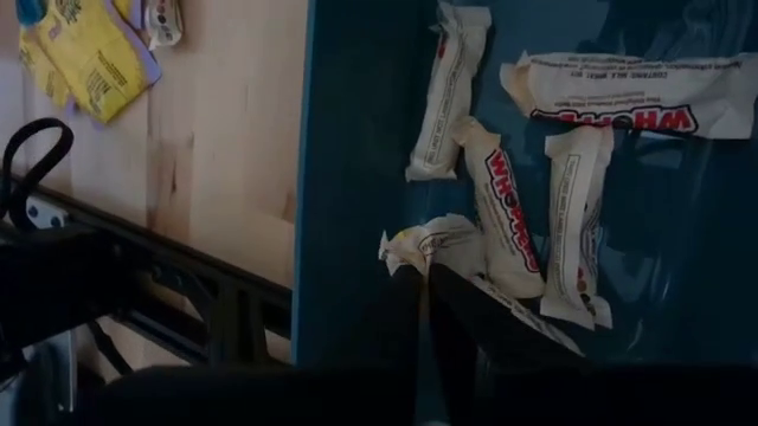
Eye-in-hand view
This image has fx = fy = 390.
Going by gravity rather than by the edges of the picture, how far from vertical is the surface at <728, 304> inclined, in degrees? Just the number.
53
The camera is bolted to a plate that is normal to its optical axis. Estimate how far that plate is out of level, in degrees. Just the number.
26
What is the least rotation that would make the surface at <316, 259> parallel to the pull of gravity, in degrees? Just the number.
10
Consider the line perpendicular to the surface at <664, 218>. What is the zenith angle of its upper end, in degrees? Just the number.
3
